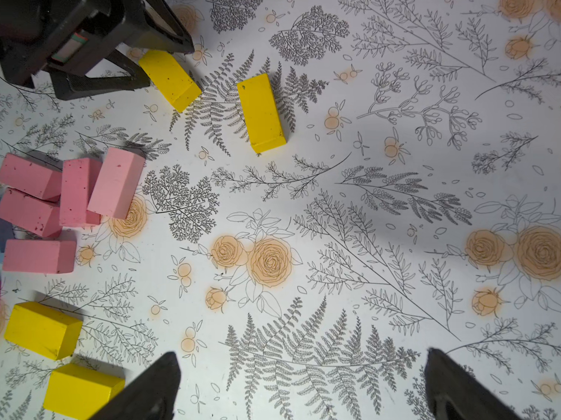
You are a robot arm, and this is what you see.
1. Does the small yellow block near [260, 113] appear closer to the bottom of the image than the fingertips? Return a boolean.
False.
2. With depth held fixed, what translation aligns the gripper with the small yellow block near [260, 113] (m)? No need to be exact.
Left: 0.04m and up: 0.07m.
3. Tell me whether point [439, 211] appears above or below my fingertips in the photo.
Above.
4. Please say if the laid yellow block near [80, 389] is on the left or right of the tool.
Left.
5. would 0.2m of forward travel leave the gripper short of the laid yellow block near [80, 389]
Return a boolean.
False
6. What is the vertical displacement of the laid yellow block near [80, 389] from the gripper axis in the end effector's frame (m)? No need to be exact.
Down: 0.13m.
